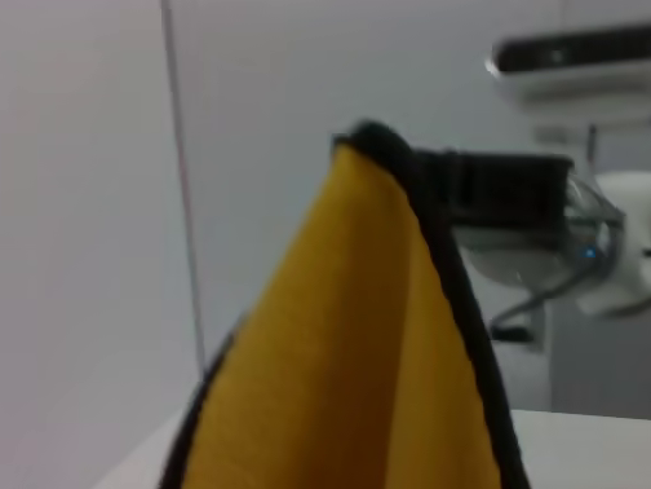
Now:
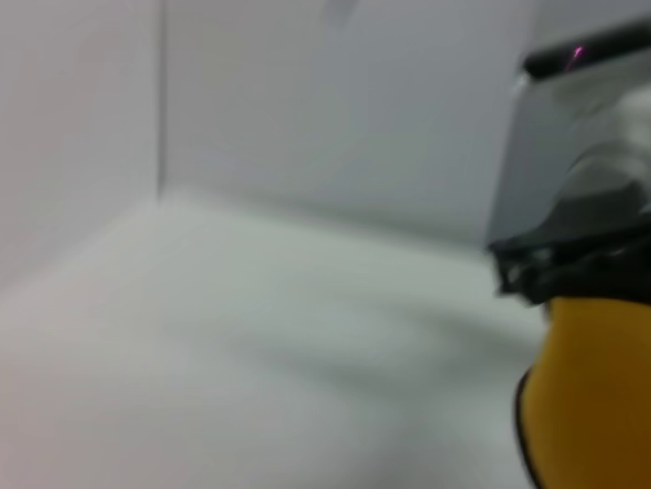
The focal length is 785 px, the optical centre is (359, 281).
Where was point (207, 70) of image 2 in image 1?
[231, 272]
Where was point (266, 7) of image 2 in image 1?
[279, 202]
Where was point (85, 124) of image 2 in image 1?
[110, 350]
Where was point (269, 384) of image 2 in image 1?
out of view
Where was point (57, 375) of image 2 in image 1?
out of view
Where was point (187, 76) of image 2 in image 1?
[213, 282]
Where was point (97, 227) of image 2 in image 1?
[136, 451]
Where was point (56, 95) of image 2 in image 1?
[74, 328]
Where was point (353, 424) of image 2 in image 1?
out of view
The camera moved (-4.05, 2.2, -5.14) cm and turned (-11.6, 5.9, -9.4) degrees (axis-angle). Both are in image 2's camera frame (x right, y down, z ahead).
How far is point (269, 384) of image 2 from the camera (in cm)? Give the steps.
Same point in image 1: out of view, so can't triangulate
Depth by eye ≈ 61.6 cm
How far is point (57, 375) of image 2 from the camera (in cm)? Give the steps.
Same point in image 1: out of view, so can't triangulate
Depth by eye ≈ 58.8 cm
